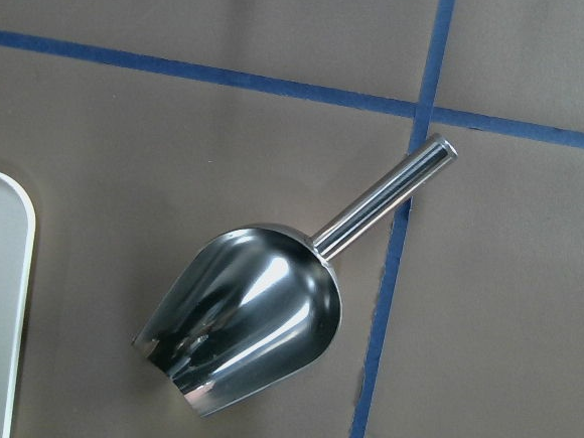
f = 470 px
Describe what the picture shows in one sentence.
A shiny metal scoop lies on a grey tiled surface with blue lines, with the edge of a white object visible at the left.

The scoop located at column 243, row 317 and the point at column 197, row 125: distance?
About 13.0 cm.

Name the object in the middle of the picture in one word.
Scoop

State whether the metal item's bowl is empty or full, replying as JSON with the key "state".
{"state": "empty"}

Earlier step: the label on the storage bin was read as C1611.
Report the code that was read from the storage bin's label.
C1611

